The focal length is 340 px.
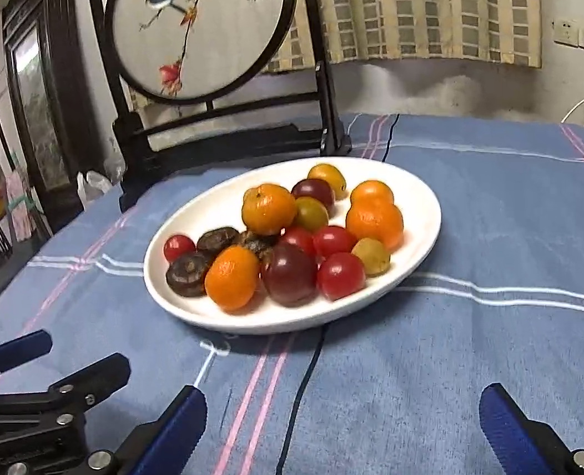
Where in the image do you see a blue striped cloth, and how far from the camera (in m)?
[509,358], 0.158 m

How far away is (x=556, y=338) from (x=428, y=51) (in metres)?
0.923

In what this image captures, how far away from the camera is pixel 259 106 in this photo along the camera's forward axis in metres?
0.440

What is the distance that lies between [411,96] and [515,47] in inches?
14.96

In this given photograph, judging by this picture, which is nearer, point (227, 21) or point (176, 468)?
point (176, 468)

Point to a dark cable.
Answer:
[287, 441]

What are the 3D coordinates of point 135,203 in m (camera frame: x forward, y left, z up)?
(0.535, 0.264, 0.064)

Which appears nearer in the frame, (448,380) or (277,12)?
(448,380)

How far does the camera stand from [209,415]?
0.591 feet

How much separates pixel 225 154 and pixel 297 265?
32.8cm

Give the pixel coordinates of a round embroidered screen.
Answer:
(201, 8)

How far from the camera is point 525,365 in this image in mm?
150

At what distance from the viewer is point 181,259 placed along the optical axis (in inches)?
10.69

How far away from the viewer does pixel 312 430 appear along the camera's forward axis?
0.158 metres

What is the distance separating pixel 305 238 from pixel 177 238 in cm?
11.5

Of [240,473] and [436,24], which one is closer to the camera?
[240,473]

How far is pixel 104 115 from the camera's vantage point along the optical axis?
143.4cm

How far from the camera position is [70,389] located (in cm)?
12.1

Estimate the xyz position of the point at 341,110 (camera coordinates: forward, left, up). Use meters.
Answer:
(1.083, -0.152, 0.427)

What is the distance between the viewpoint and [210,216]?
364 mm
